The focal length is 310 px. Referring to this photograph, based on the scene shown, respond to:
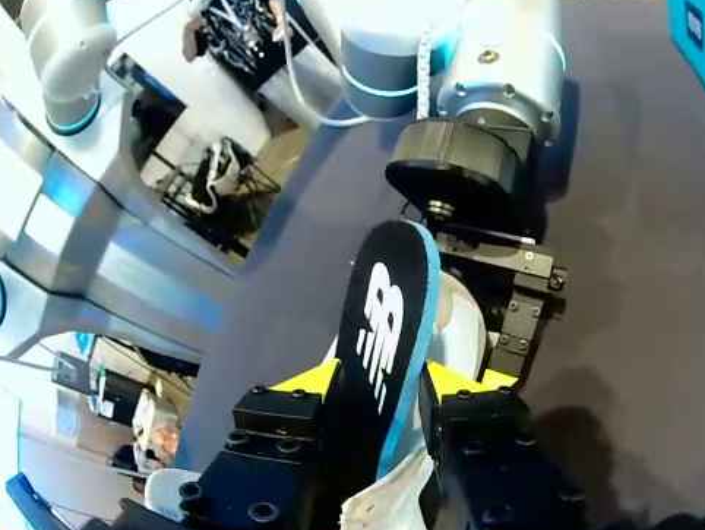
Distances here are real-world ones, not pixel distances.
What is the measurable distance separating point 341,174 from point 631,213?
35.6 centimetres

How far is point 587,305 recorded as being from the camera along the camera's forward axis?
16.9 centimetres

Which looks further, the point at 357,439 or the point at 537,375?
the point at 537,375

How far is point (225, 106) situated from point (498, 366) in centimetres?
316.3

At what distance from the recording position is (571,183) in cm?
21.2

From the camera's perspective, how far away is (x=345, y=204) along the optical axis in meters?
0.381

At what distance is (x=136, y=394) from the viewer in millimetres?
1827

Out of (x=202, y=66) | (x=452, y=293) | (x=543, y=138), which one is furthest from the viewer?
(x=202, y=66)

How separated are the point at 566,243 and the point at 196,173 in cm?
238.0

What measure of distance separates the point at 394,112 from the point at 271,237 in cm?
25.4

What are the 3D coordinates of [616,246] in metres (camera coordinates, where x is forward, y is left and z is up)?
(0.168, -0.196, 0.011)

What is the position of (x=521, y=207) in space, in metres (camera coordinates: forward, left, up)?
(0.142, -0.088, 0.030)

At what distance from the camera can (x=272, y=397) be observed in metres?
0.089

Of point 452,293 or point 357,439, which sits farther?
point 452,293

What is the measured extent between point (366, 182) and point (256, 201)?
2169 mm

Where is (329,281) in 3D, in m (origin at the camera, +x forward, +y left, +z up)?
(0.334, 0.025, -0.018)

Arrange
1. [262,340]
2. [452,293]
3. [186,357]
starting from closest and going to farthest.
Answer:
[452,293] < [262,340] < [186,357]

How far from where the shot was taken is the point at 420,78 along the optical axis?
0.210 meters

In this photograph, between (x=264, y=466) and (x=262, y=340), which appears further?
(x=262, y=340)

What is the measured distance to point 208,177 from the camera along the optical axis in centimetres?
188.9

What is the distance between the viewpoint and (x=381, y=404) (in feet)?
0.339

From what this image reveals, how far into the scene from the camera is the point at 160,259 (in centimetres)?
62.0

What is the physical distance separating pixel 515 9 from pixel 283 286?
0.384 meters
